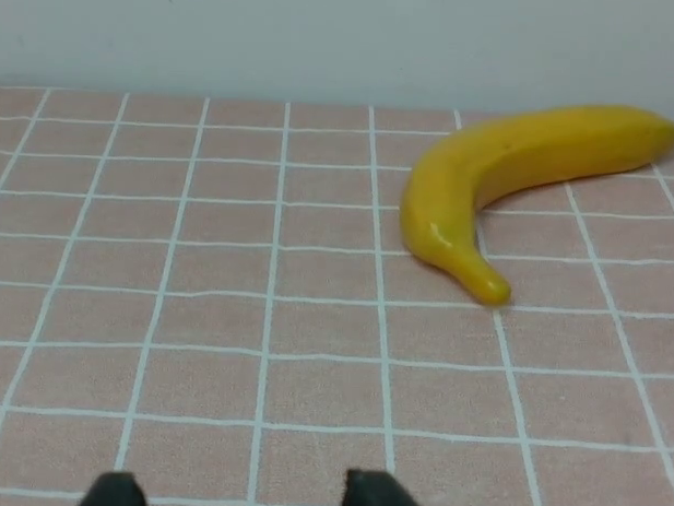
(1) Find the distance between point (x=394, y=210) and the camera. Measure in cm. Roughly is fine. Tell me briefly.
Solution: 48 cm or so.
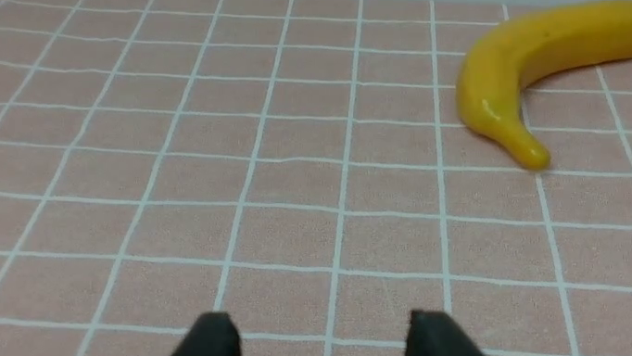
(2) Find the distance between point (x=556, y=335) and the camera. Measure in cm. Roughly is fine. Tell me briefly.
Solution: 33 cm or so.
